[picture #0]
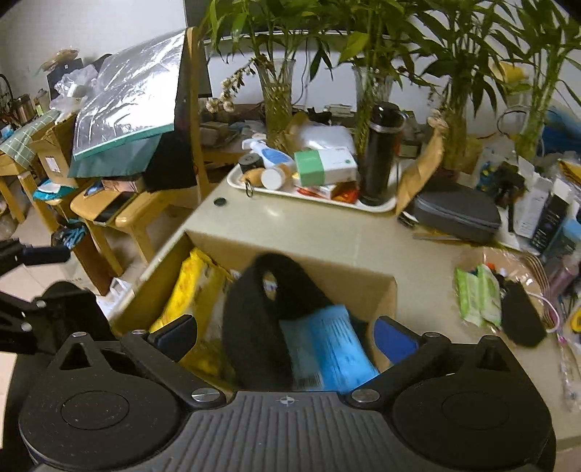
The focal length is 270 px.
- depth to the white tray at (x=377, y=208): 58.9 centimeters
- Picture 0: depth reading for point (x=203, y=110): 113.3 centimeters
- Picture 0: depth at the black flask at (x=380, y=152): 50.5 centimeters
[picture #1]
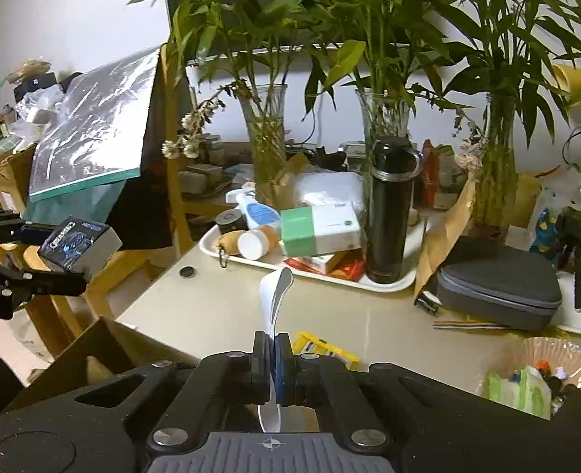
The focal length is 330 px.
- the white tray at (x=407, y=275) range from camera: 54.7 centimeters
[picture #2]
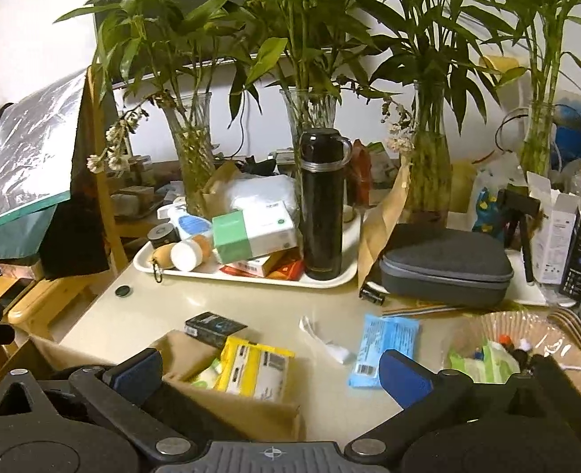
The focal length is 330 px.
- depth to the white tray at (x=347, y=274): 53.3 centimeters
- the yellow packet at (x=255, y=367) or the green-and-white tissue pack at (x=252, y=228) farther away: The green-and-white tissue pack
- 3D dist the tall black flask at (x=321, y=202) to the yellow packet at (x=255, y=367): 25.0 centimeters
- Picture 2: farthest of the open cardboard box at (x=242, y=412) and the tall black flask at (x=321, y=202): The tall black flask
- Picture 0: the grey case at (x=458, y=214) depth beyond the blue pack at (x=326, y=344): 22.3 centimeters
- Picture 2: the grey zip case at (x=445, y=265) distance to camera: 42.2 centimeters
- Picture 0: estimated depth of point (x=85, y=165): 70.8 centimeters
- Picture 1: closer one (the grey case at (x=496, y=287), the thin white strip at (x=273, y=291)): The thin white strip
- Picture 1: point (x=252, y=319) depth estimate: 50.8 centimeters
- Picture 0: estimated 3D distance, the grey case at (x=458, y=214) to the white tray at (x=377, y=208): 18.6 centimeters
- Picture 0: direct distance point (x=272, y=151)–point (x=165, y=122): 31.7 centimeters
